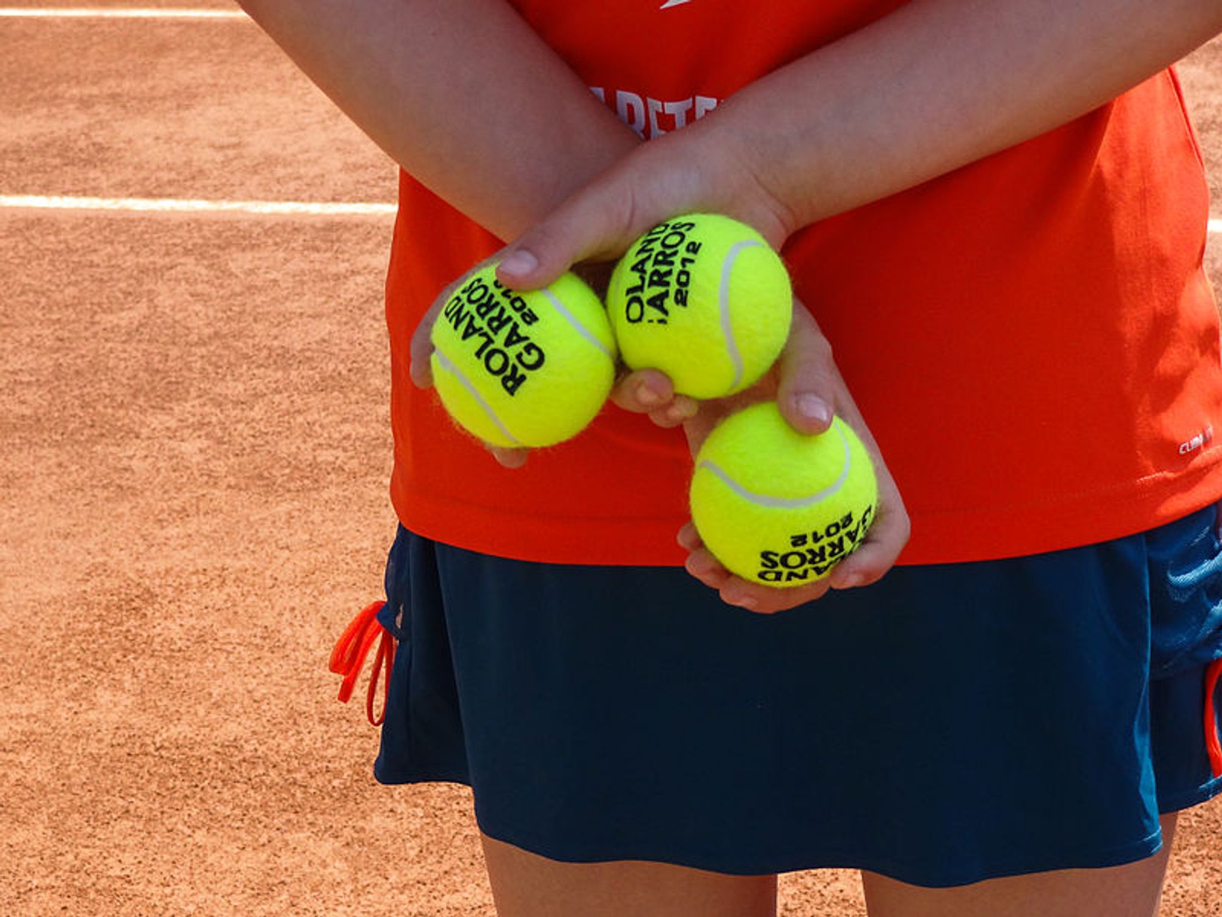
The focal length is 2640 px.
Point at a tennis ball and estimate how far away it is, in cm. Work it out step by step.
Location: (781, 496)
Edges: (693, 477), (871, 513)
Apparent size = sqrt((871 - 693)^2 + (513 - 477)^2) = 182 px
Real size: about 6.7 cm
Depth = focal length * real size / apparent size = 2640 * 6.7 / 182 = 97.2 cm
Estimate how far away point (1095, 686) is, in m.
1.03
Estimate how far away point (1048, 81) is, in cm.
94.4
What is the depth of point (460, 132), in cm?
97.9
